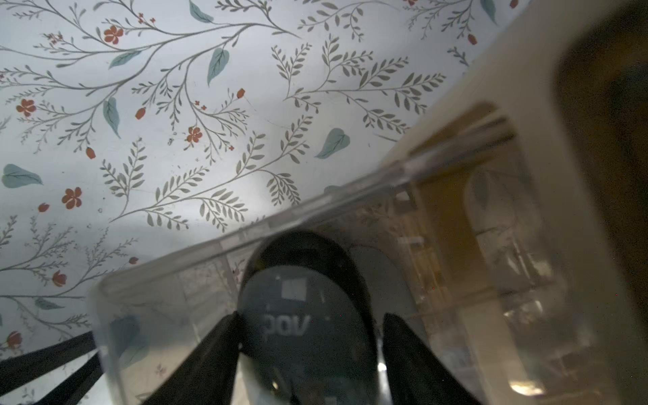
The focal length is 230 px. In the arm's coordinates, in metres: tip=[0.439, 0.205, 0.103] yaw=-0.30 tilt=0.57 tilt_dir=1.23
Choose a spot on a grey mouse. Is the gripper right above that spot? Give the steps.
Grey mouse: pixel (301, 281)
Where the gripper would land: (315, 328)
Offset right in the picture ≈ -0.007 m
Offset up in the picture ≈ 0.021 m
Picture right, in the arm's axes = (cos(yaw), sin(yaw)) = (cos(-0.30), sin(-0.30)) = (0.955, -0.296)
Picture up, in the arm's axes = (-sin(yaw), cos(yaw)) = (0.296, 0.955)
Move = offset right × picture right + offset up × picture up = -0.007 × (0.955, -0.296) + 0.021 × (0.296, 0.955) = (0.000, 0.022) m
New position = tip + move = (0.439, 0.205) + (0.000, 0.022) = (0.439, 0.227) m
Length of the move = √(0.000² + 0.022²) = 0.022 m
Lined up (within 0.02 m)? 0.022 ≥ 0.02, so no
